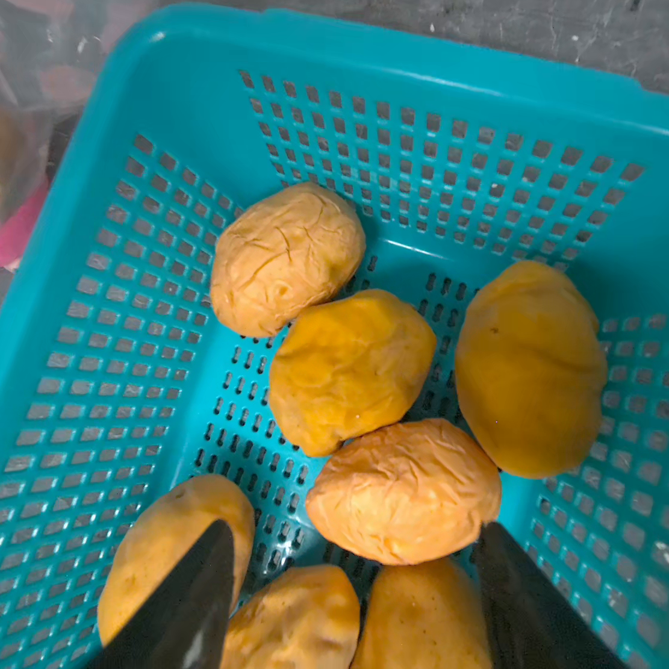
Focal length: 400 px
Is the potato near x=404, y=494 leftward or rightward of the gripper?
Going by the photo, right.
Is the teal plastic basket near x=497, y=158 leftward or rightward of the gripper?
Going by the photo, right.
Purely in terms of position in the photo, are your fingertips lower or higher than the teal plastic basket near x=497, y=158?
In the photo, the fingertips appear lower than the teal plastic basket near x=497, y=158.
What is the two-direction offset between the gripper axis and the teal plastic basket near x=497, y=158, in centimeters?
It's 5 cm to the right and 7 cm up in the gripper's frame.
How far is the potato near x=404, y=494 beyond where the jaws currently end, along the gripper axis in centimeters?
Still 5 cm.
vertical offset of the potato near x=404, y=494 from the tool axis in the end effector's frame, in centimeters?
The up/down offset of the potato near x=404, y=494 from the tool axis, in gripper coordinates, is 5 cm down.
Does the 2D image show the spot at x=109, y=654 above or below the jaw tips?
The spot at x=109, y=654 appears below the jaw tips in the 2D image.
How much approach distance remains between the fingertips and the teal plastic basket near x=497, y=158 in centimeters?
It's 10 cm.
